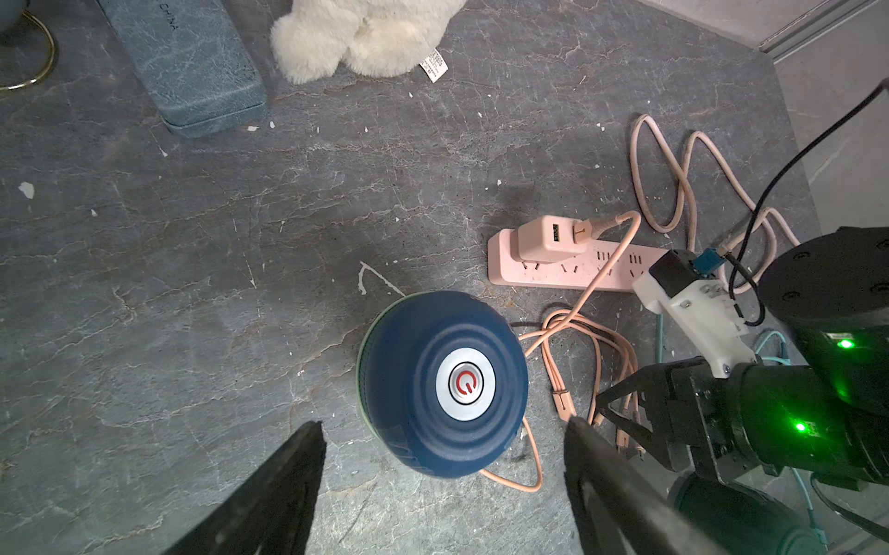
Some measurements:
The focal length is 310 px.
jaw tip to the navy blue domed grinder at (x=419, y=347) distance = 5 centimetres
